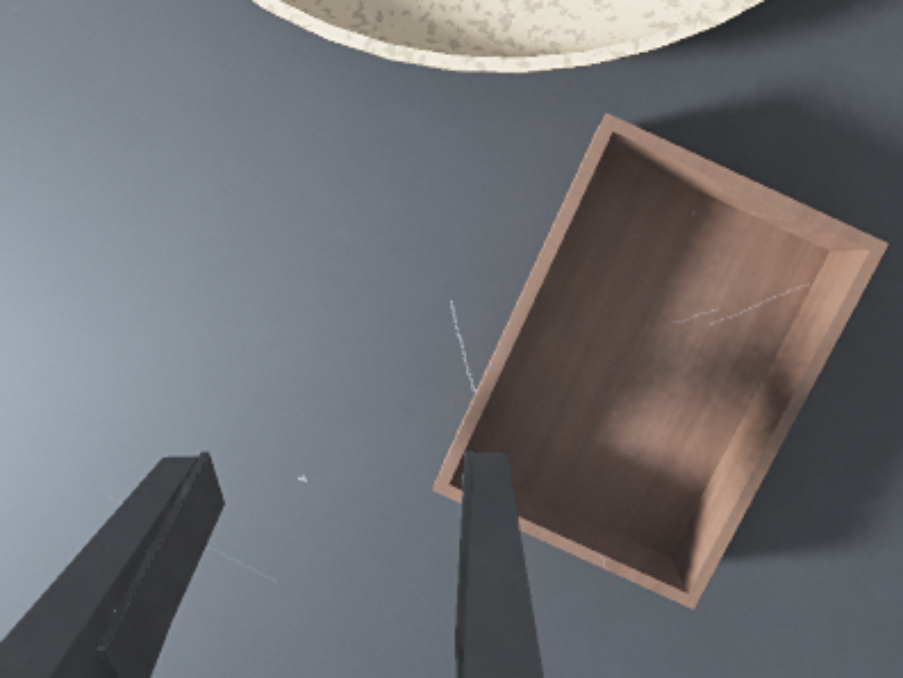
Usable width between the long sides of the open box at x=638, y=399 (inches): 2.0
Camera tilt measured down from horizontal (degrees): 81
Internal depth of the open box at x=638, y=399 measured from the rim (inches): 0.6
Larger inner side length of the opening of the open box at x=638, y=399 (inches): 2.8
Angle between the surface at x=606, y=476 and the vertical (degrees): 90
